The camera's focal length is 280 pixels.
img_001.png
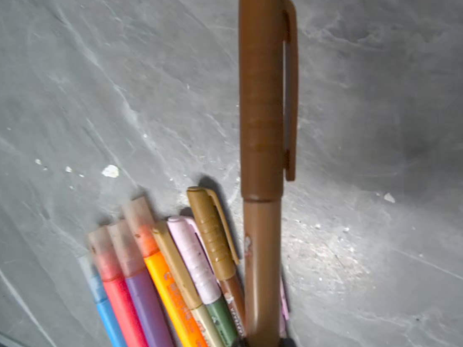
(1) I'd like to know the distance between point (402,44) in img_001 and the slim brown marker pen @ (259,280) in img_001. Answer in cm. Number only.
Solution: 12.1
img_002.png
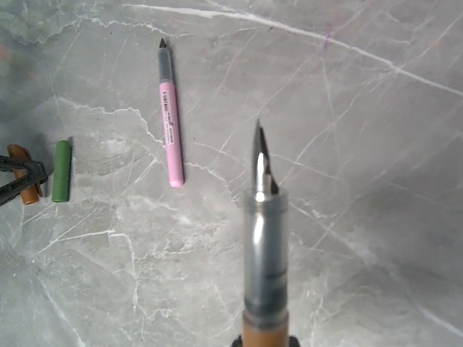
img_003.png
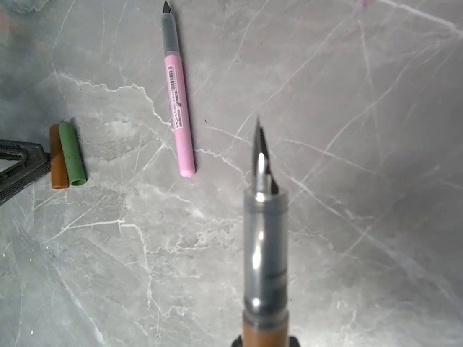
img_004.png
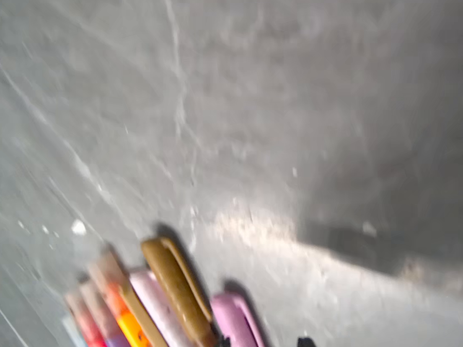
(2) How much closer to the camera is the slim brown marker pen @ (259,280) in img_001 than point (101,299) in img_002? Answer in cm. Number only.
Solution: 17.4
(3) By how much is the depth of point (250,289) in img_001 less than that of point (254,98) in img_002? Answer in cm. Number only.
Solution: 12.1
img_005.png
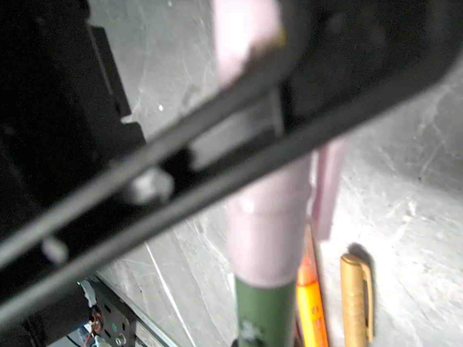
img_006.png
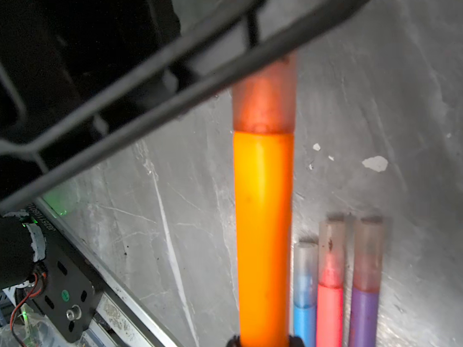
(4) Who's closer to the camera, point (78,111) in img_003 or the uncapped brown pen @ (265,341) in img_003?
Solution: uncapped brown pen @ (265,341) in img_003
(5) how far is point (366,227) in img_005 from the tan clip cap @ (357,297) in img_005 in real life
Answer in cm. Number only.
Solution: 3.9
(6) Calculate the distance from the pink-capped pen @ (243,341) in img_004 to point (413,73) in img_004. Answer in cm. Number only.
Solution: 13.5
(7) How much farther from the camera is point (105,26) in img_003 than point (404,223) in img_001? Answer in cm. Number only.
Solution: 13.6
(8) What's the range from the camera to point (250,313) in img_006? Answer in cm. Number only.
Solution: 7.5
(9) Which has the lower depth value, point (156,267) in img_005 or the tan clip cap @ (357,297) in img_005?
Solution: tan clip cap @ (357,297) in img_005
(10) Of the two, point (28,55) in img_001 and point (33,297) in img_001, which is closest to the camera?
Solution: point (28,55) in img_001
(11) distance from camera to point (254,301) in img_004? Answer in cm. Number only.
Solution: 14.2
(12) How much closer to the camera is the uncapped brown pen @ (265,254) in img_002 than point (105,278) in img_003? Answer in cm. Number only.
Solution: 19.2
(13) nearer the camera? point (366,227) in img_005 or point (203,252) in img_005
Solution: point (366,227) in img_005
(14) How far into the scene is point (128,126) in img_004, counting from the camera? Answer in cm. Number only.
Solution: 15.4
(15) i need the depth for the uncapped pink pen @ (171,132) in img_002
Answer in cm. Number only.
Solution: 22.8
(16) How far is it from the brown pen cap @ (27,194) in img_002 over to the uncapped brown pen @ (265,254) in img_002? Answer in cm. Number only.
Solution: 32.8
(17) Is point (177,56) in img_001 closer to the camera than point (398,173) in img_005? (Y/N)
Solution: N
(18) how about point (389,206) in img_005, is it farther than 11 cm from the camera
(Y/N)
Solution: Y
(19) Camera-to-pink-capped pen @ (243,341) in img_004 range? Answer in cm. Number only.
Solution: 14.0
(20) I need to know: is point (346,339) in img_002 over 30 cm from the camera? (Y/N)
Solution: N
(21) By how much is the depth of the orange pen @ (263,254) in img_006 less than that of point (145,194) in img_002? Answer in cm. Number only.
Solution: 17.4
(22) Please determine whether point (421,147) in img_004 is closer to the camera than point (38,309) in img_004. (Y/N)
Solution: Y
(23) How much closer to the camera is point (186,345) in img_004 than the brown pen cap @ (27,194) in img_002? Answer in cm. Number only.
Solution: 15.4
